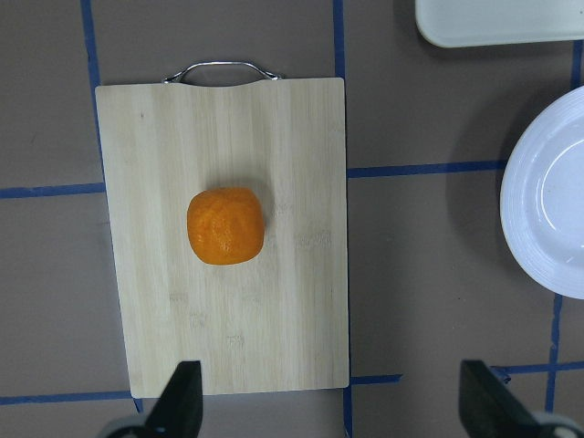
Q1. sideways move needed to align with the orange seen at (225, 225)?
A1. The left/right gap between the gripper fingers and the orange seen at (225, 225) measures 7.3cm left.

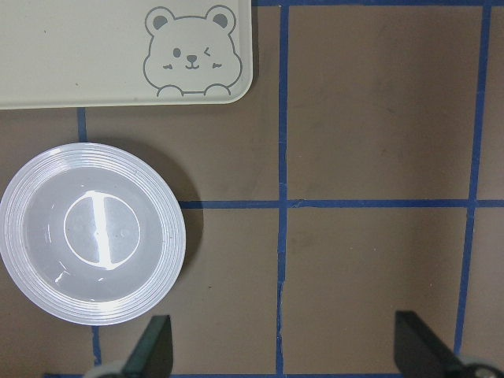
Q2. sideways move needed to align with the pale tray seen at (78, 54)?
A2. The left/right gap between the gripper fingers and the pale tray seen at (78, 54) measures 21.8cm left.

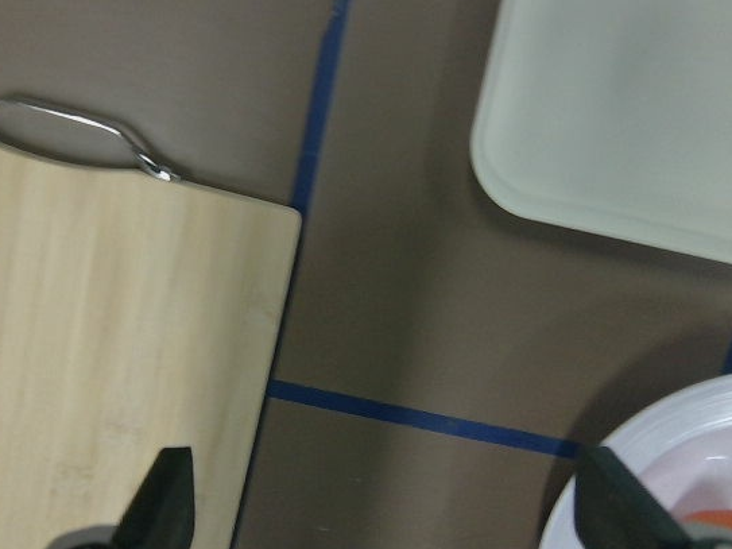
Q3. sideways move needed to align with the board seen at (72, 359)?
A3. The left/right gap between the gripper fingers and the board seen at (72, 359) measures 14.6cm left.

